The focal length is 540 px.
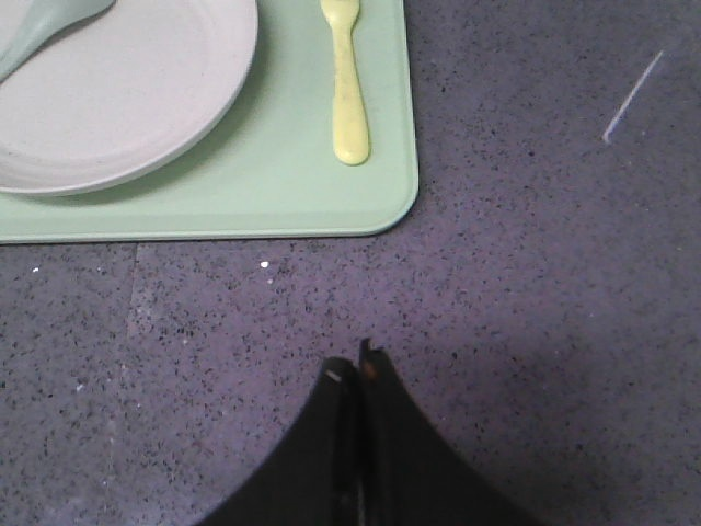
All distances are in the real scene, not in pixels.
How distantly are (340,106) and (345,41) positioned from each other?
0.180 feet

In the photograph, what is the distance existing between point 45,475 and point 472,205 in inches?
10.40

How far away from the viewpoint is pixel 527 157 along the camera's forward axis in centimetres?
33.4

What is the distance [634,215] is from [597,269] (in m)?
0.044

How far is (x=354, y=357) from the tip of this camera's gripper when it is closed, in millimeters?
170

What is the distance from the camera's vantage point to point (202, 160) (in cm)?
32.9

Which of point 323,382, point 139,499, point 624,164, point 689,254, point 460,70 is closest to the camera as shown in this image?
point 323,382

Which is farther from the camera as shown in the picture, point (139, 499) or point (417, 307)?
point (417, 307)

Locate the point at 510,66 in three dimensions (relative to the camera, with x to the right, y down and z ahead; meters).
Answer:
(0.109, -0.123, 0.362)

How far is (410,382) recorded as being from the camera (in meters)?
0.279

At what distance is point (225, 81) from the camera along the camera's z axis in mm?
343

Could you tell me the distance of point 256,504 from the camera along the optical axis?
2.56 inches

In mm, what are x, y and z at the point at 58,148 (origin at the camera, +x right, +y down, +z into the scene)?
(-174, -61, 329)

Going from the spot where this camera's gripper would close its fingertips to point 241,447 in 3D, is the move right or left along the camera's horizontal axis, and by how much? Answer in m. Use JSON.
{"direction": "left", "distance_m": 0.055}

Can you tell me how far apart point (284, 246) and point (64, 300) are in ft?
0.402

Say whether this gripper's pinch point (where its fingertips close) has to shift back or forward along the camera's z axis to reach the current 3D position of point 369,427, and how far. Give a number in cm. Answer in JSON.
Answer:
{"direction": "back", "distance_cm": 2.9}

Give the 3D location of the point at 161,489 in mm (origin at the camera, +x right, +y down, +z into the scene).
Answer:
(-88, 114, 259)

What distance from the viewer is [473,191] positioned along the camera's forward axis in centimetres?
32.5

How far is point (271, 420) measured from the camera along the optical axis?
271 mm

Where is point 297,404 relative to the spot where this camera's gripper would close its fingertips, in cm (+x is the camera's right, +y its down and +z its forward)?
(-2.8, 4.7, 15.8)

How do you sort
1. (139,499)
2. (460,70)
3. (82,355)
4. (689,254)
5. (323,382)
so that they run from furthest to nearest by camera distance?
(460,70) > (689,254) > (82,355) > (139,499) > (323,382)

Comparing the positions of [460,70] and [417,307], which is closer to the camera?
[417,307]

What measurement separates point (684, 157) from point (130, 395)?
13.70 inches

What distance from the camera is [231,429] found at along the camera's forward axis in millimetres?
270

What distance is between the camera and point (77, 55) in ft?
1.159

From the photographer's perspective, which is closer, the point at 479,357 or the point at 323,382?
the point at 323,382

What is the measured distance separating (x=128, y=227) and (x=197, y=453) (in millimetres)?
131
